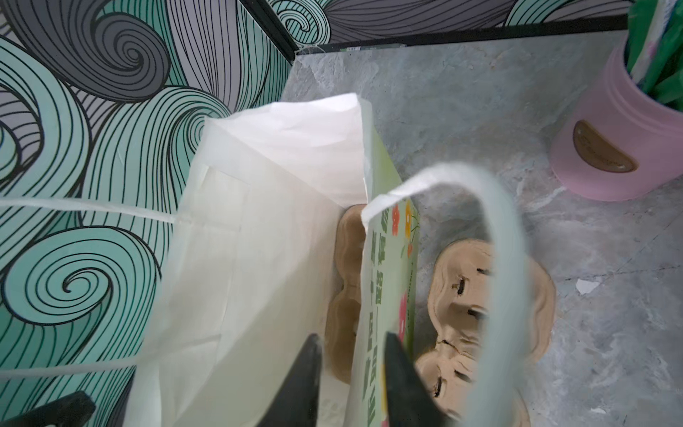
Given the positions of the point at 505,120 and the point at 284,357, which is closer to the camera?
the point at 284,357

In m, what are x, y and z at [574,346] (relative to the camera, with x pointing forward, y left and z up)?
(0.257, -0.239, -0.137)

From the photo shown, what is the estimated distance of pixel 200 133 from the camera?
459 mm

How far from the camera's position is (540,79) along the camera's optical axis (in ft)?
1.086

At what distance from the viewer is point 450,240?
33.0cm

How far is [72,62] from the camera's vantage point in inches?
12.19

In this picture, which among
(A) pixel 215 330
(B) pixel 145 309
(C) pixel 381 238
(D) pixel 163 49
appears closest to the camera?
(C) pixel 381 238

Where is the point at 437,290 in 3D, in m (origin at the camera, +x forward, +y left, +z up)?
(0.256, -0.092, -0.080)

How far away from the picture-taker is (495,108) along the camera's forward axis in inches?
13.65

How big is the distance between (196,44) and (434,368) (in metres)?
0.591

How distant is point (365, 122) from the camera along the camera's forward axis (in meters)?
0.126

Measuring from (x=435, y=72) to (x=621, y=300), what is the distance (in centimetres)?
36.5

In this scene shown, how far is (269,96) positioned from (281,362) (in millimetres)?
542

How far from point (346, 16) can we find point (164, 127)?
384 millimetres

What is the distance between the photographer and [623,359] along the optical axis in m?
0.240

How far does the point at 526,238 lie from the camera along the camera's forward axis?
0.966 ft

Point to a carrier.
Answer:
(345,266)

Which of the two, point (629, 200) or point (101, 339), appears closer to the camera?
point (629, 200)
